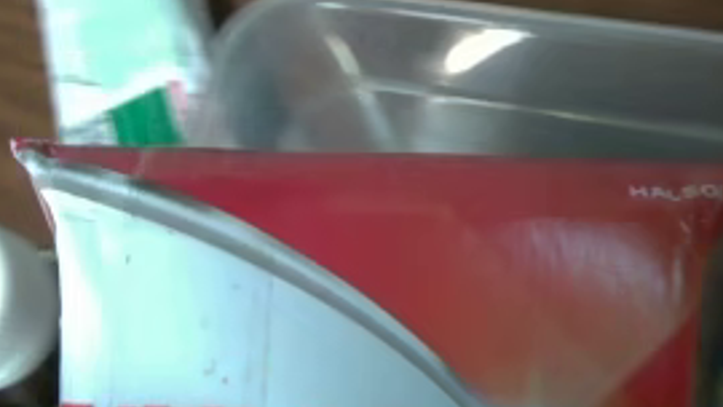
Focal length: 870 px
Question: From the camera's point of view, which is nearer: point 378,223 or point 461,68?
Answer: point 378,223

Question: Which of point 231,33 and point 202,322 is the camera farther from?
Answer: point 231,33

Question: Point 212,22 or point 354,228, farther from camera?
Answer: point 212,22

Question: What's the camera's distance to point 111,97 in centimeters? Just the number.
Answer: 25.3

